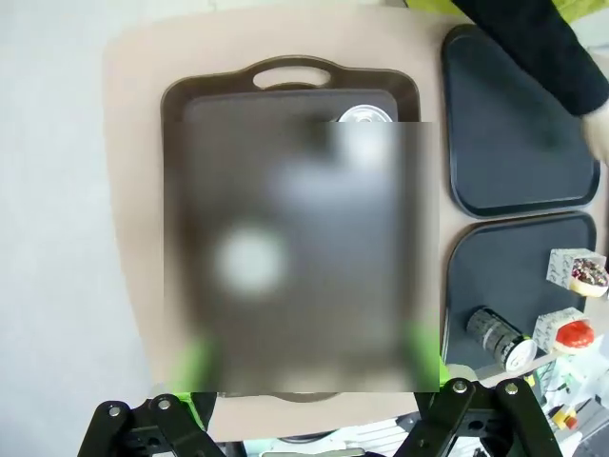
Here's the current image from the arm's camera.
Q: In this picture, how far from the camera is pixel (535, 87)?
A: ~39.3 centimetres
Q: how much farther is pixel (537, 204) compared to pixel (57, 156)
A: ~11.1 centimetres
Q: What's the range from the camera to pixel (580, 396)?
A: ~71.3 centimetres
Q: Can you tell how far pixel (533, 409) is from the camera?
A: ~7.7 centimetres
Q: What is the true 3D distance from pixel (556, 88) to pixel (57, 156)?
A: ~58.6 centimetres
